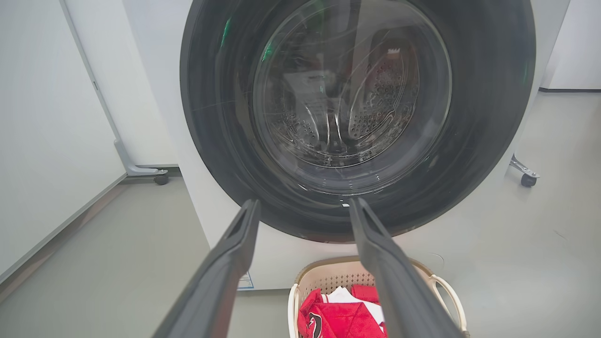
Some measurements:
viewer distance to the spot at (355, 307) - 35.7 cm.
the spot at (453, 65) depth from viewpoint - 26.5 cm.
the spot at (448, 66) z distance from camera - 26.9 cm.
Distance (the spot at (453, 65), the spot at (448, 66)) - 0.5 cm.
